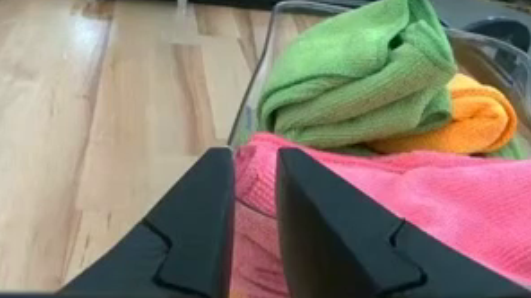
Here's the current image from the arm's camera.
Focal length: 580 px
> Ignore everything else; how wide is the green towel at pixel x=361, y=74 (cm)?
10 centimeters
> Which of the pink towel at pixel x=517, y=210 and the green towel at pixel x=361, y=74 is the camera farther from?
the green towel
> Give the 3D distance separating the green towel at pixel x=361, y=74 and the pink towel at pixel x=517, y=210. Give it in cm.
10 centimeters
